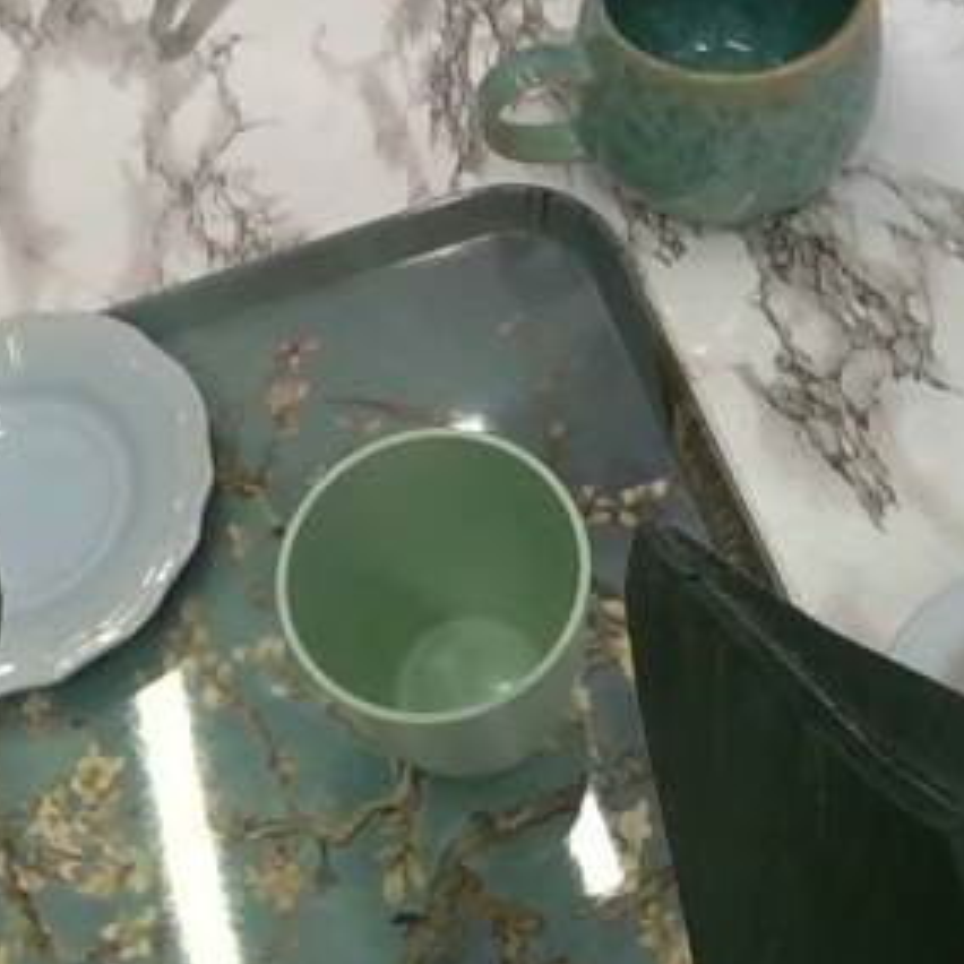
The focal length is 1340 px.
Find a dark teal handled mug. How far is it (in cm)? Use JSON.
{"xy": [717, 79], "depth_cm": 42.5}
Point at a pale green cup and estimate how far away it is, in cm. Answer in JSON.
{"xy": [432, 561], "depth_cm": 39.1}
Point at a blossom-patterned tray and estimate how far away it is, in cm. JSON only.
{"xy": [303, 962], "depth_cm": 39.1}
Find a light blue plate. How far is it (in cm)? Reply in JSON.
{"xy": [49, 429], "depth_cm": 48.9}
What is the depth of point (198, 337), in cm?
51.0
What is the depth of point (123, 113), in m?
0.581
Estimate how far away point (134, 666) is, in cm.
44.6
